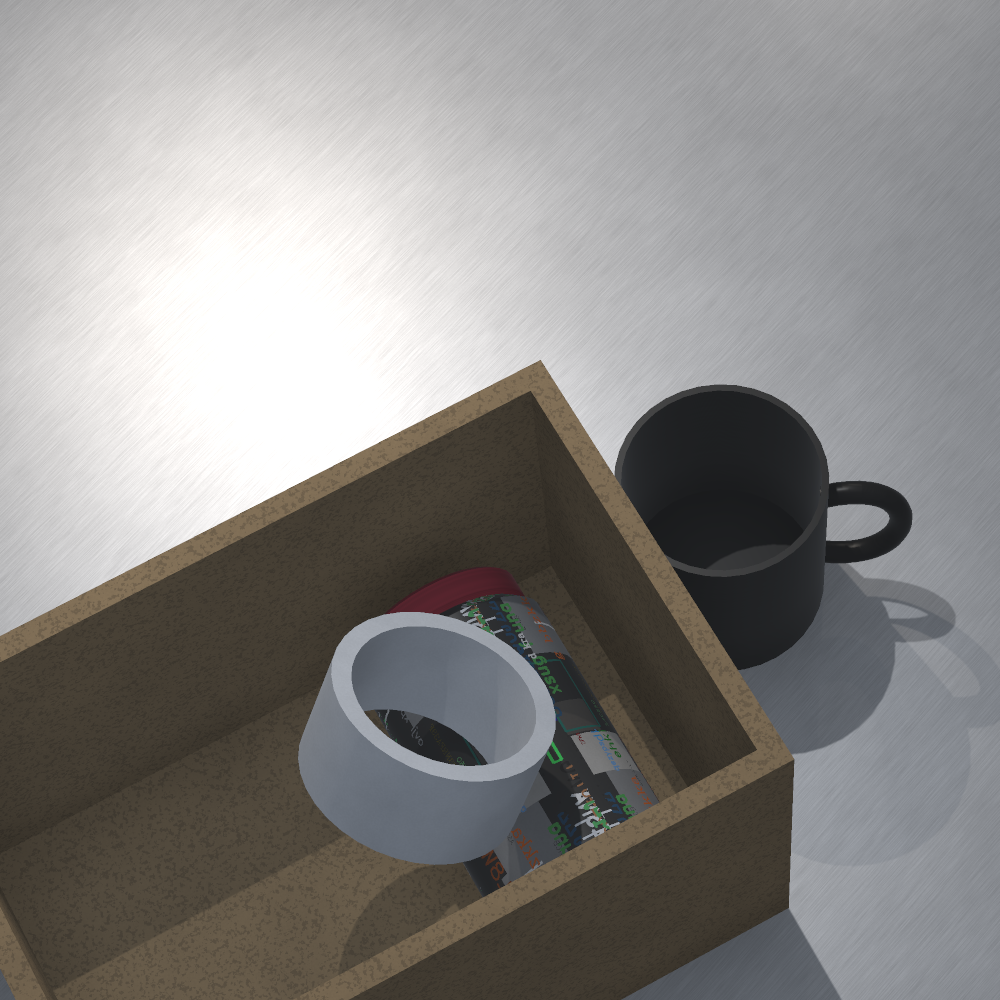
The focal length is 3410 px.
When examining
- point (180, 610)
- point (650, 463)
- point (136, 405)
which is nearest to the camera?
point (180, 610)

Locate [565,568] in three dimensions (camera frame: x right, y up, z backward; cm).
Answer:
(2.9, -3.0, -149.1)

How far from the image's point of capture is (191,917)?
4.787 feet

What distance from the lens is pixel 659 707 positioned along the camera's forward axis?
4.733 feet

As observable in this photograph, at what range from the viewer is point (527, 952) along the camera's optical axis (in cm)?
132.3

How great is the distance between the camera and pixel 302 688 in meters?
1.495

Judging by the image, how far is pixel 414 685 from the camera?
1386 millimetres

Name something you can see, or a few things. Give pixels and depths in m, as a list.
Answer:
- mug [745, 510]: 1.526 m

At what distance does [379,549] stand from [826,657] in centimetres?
21.3

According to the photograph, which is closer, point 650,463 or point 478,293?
point 650,463

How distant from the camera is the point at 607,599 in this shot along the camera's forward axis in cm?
143.4

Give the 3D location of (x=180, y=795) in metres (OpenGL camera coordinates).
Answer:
(-0.139, -0.129, -1.484)

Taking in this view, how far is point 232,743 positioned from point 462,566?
0.422ft

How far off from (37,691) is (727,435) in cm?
32.4

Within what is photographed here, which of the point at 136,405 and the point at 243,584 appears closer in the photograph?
the point at 243,584

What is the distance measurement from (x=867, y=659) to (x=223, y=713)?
282 millimetres

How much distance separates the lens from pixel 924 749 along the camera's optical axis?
1.475 meters

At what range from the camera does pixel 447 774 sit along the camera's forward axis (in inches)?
51.36
